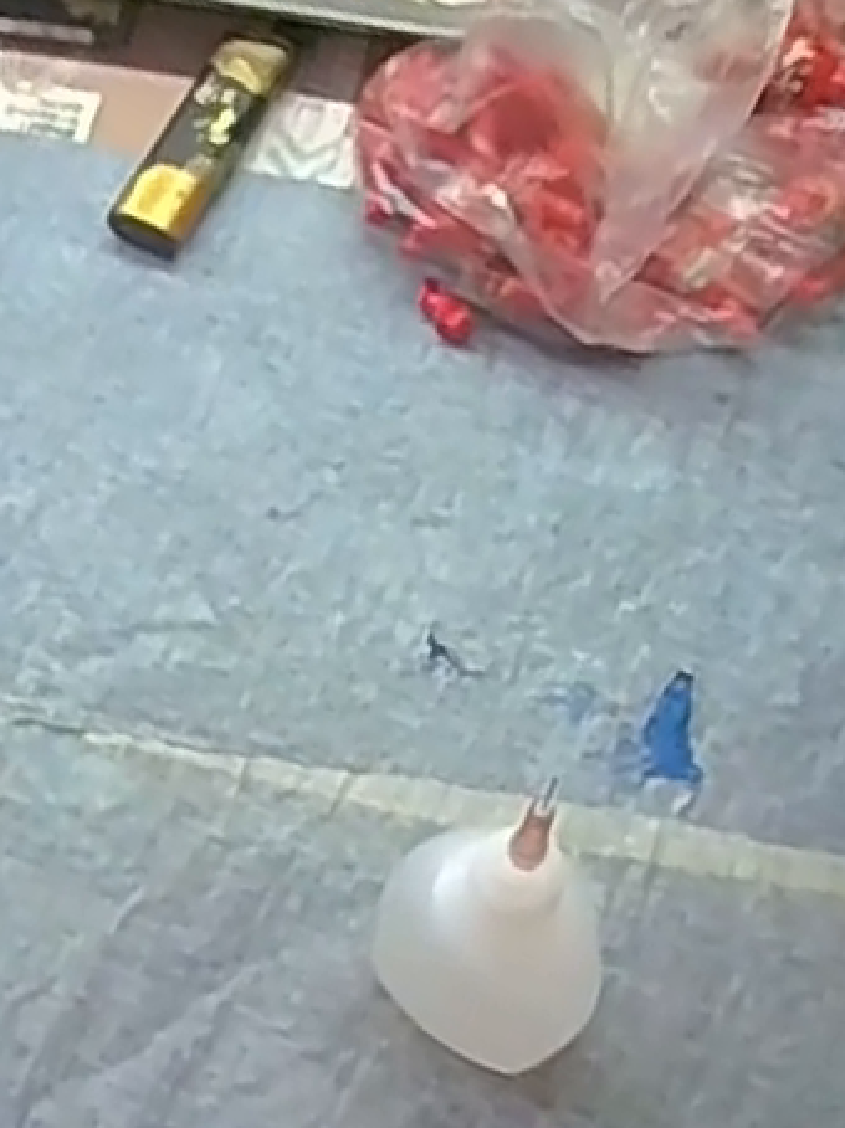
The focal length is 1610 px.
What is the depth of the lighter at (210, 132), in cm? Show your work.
Endpoints: (273, 38), (134, 248)
True span ≈ 6.5 cm
Apparent span = √((273 − 134)² + (248 − 38)²) = 252 px
Depth = focal length × true span ÷ apparent span = 1610 × 6.5 ÷ 252 = 41.5 cm
